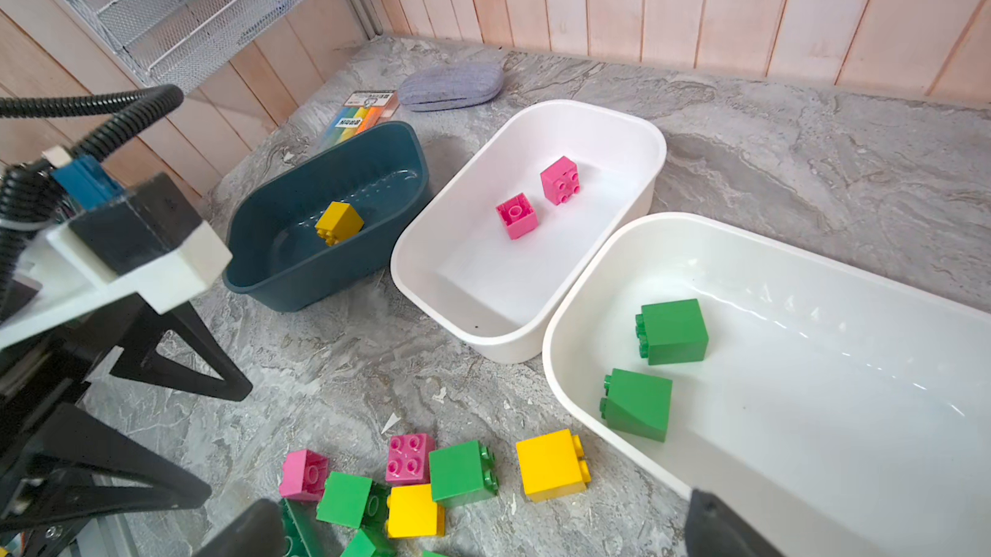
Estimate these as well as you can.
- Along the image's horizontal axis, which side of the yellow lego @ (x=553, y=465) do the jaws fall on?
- Left
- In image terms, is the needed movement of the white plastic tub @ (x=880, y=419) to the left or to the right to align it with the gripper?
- Left
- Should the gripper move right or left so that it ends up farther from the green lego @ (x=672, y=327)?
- Left
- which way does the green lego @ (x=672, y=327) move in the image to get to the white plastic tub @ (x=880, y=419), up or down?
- Down
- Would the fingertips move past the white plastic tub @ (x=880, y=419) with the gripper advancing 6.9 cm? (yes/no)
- No
